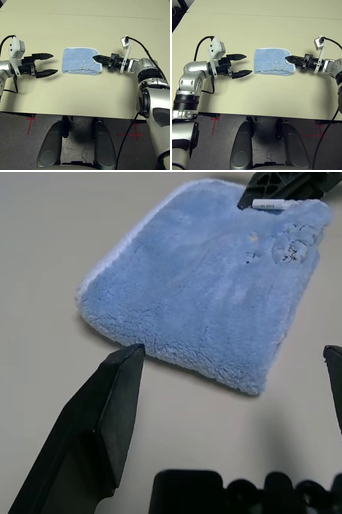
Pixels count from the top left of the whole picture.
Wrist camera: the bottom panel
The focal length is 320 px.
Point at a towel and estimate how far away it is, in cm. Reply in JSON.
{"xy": [204, 289], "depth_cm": 20.9}
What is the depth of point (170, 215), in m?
0.261
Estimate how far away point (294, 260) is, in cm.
22.2
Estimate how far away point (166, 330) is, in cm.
18.9
